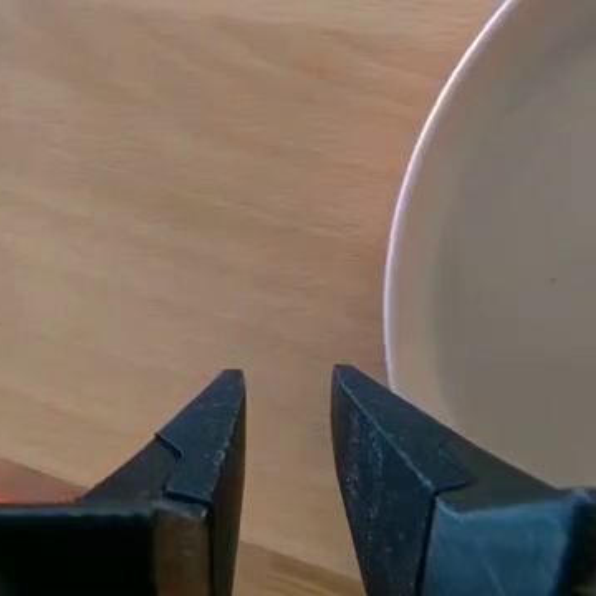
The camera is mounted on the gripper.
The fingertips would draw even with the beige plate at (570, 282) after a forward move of 33 millimeters.
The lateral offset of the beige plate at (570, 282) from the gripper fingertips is 74 millimeters right.
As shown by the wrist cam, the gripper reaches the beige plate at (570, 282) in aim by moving up.
